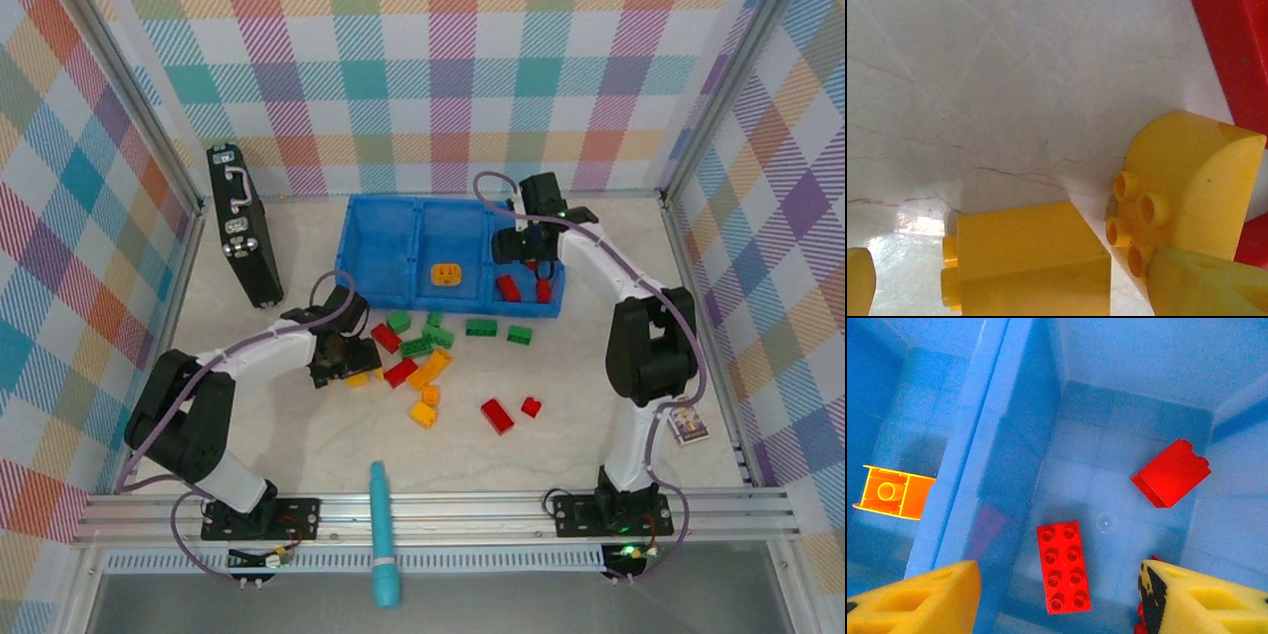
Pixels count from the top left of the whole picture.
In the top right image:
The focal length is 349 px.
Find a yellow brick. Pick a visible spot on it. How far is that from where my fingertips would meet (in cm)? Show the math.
Where the fingertips would meet: pixel (1011, 266), depth ≈ 9.3 cm
Yellow brick: pixel (1026, 275), depth ≈ 8.3 cm
Forward = object depth - fingertip depth = 8.3 - 9.3 = -1.0 cm
Right of the fingertips ≈ 0.4 cm
Down from the fingertips ≈ -0.1 cm
Straight-line distance = √(forward² + right² + down²) = √((-1.0)² + 0.4² + (-0.1)²) = 1.1 cm
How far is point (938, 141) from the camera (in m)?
0.104
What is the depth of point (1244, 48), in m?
0.095
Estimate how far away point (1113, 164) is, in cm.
11.5
